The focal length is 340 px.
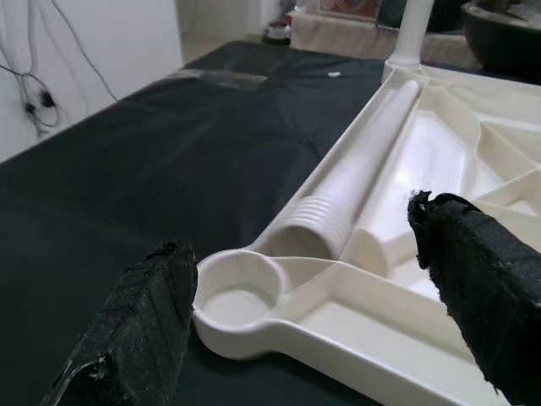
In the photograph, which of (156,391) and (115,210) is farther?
(115,210)

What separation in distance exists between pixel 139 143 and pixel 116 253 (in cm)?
13.4

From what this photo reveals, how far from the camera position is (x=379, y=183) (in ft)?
0.853

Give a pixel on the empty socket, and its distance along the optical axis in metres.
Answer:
(236, 288), 0.193 metres

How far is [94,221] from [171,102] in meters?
0.190

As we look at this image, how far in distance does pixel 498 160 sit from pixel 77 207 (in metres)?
0.349

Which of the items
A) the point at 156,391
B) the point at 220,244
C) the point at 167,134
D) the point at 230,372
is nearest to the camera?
the point at 156,391

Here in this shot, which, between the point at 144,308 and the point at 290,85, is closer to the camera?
the point at 144,308

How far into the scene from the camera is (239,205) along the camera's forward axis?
0.272 m

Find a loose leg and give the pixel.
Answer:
[356, 181]

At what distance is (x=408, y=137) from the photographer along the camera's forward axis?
0.321m

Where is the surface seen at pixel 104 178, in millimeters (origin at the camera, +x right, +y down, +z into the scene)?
(-136, -18, 286)

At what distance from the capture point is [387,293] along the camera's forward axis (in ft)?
0.589

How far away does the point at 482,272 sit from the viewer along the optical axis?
7.1cm

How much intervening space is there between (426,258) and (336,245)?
10.5 cm

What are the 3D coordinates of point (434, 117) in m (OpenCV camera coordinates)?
(0.174, -0.087, 0.362)

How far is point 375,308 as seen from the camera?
0.592 feet

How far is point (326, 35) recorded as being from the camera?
0.736m

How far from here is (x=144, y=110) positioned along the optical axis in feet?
1.233
